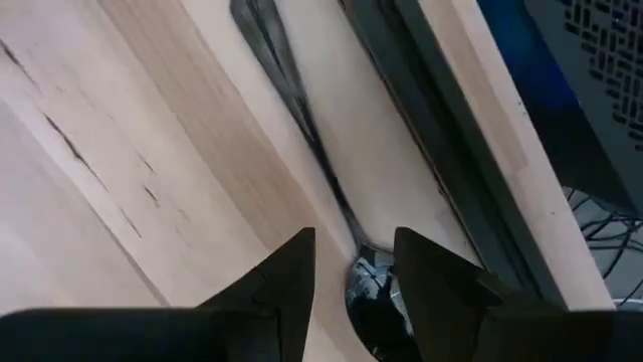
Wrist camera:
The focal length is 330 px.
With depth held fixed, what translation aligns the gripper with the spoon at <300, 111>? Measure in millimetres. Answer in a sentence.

Go 20 millimetres to the left and 36 millimetres up.

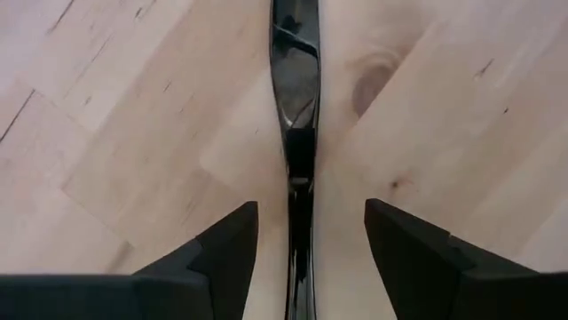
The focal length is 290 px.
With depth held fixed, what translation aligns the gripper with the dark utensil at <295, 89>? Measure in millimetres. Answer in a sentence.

Go 7 millimetres to the left and 43 millimetres up.

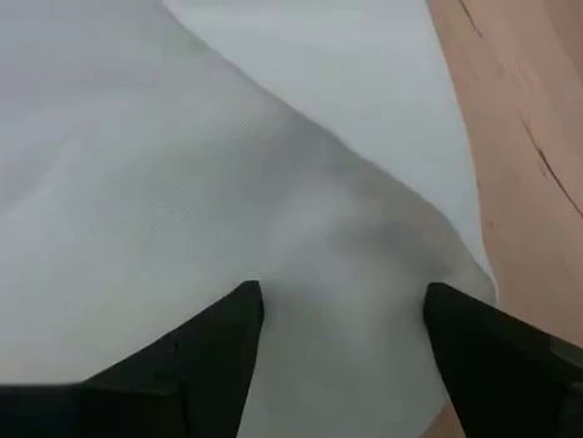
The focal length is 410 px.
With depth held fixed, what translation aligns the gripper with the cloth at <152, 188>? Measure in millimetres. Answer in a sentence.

Go 51 millimetres to the left and 28 millimetres up.

